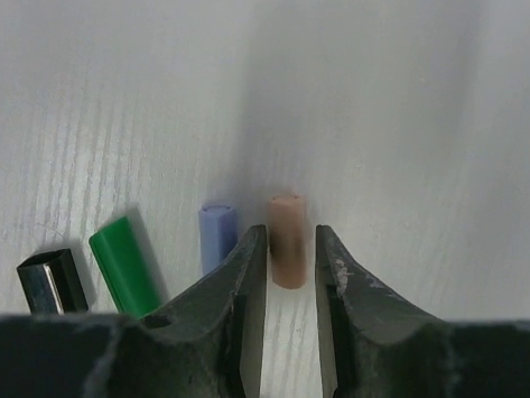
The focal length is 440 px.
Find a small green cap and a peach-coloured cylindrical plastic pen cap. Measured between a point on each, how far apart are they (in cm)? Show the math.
Small green cap: at (114, 247), depth ≈ 13.3 cm
Peach-coloured cylindrical plastic pen cap: at (286, 210), depth ≈ 14.4 cm
Offset in the image plane ≈ 5.3 cm
Depth offset = 14.4 - 13.3 = 1.1 cm
Distance = √(offset in the image plane² + depth offset²) = √(5.3² + 1.1²) = 5.4 cm
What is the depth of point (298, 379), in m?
0.161
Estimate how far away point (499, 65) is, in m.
0.155
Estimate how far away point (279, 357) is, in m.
0.158
